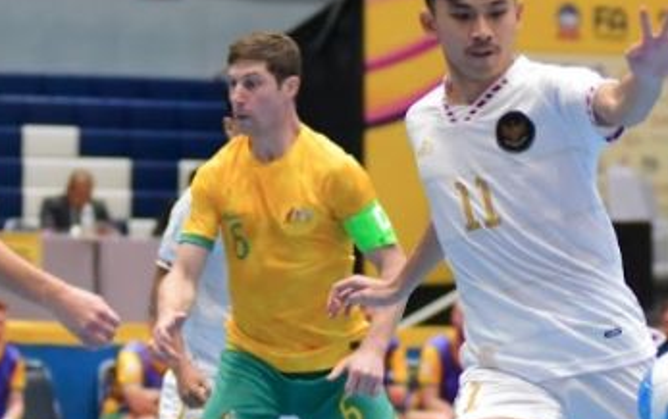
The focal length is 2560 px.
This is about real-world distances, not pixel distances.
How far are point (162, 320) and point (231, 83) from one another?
98cm

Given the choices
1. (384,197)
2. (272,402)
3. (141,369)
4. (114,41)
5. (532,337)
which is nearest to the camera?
(532,337)

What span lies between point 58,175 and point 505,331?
60.2ft

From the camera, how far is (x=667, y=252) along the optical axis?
941 inches

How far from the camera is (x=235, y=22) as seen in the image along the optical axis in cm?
2875

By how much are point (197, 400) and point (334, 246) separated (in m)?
0.79

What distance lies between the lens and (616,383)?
6781 millimetres

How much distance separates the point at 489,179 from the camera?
6.96 meters

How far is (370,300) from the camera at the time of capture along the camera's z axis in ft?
23.9

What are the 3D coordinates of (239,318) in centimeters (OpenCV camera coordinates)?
(-35, 40, 940)

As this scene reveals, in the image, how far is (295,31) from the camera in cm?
2527

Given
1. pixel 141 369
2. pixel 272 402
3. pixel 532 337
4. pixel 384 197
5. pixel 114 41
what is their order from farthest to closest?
1. pixel 114 41
2. pixel 384 197
3. pixel 141 369
4. pixel 272 402
5. pixel 532 337

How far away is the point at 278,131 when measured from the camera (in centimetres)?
945

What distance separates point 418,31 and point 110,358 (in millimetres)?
6296

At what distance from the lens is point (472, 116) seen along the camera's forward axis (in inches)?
276

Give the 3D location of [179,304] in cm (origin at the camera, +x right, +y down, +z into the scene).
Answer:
(-55, 34, 909)

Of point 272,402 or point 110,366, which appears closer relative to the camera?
point 272,402

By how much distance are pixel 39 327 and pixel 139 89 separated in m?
8.81

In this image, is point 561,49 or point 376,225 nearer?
point 376,225

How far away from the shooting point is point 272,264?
30.7 ft

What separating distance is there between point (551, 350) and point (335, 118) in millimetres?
17296

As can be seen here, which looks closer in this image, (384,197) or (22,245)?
(22,245)

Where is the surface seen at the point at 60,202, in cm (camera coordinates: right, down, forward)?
(-238, -6, 2223)
